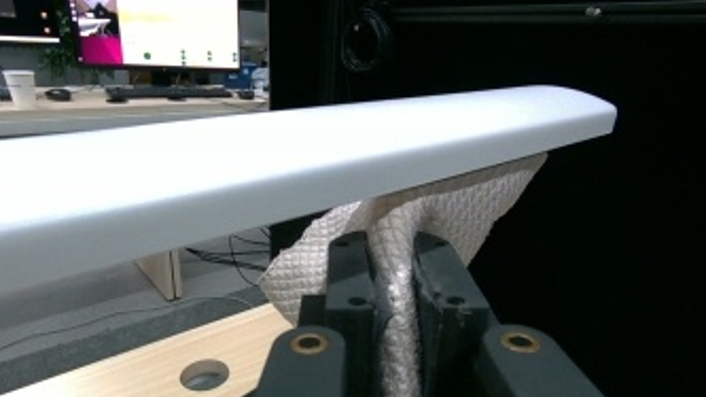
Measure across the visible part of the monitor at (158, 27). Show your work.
Real span: about 58.6 cm
Edges: (73, 27), (238, 27)
Apparent span = 238 - 73 = 165 px
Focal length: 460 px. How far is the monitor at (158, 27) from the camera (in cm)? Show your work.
Depth = focal length * real span / apparent span = 460 * 58.6 / 165 = 163.4 cm
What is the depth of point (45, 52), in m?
1.672
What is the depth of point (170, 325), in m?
1.640
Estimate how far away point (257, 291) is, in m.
1.903
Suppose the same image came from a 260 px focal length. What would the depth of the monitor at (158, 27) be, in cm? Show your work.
Depth = focal length * real span / apparent span = 260 * 58.6 / 165 = 92.3 cm
